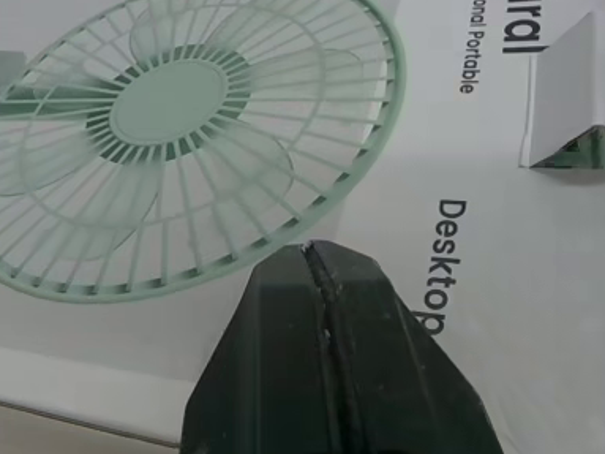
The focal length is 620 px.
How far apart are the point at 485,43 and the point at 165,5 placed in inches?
3.36

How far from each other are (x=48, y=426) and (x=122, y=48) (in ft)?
0.316

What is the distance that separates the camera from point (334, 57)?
143 millimetres

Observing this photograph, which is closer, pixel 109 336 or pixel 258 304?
pixel 258 304

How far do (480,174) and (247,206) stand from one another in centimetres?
4.5

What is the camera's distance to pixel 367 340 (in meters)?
0.069

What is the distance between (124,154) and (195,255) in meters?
0.035

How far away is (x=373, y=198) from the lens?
11.8cm

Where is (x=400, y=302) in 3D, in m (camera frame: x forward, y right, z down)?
(0.079, 0.012, 0.010)

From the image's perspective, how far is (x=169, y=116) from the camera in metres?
0.141

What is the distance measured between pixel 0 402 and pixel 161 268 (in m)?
0.038

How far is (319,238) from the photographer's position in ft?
0.368

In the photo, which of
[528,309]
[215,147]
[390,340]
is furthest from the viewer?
[215,147]

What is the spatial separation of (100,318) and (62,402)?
16 millimetres

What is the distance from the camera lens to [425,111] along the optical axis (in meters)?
0.131

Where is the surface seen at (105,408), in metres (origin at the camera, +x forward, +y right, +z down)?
(0.100, -0.032, 0.030)

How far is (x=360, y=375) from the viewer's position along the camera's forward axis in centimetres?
6.5

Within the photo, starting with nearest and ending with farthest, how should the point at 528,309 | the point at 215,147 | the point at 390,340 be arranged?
the point at 390,340, the point at 528,309, the point at 215,147

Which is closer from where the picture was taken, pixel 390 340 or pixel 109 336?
pixel 390 340

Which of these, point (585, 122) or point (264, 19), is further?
point (264, 19)

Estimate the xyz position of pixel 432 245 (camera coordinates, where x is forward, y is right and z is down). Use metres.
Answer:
(0.108, 0.022, 0.003)

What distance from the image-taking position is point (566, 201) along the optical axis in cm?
10.9

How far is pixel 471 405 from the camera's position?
0.217 ft
